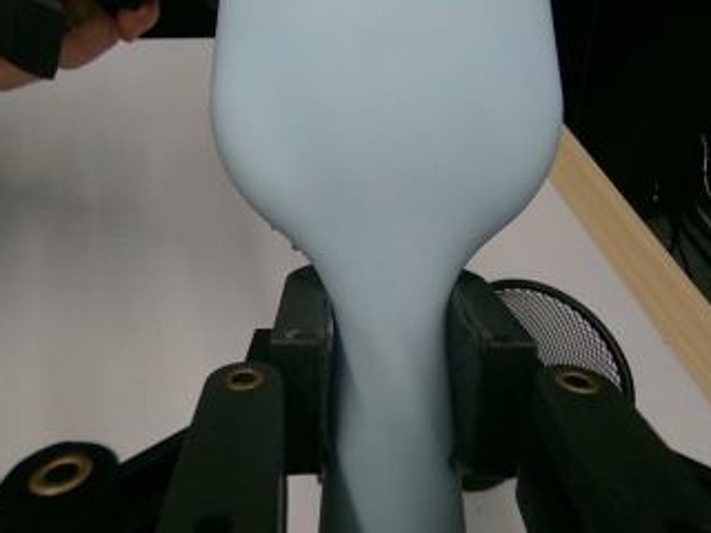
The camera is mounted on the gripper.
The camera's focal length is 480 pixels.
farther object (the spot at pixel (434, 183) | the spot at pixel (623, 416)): The spot at pixel (434, 183).
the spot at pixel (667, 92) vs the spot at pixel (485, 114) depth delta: 110.4 centimetres.
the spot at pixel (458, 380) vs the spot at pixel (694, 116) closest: The spot at pixel (458, 380).
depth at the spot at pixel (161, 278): 31.6 centimetres.
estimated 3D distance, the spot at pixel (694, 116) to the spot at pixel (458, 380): 138.9 centimetres.
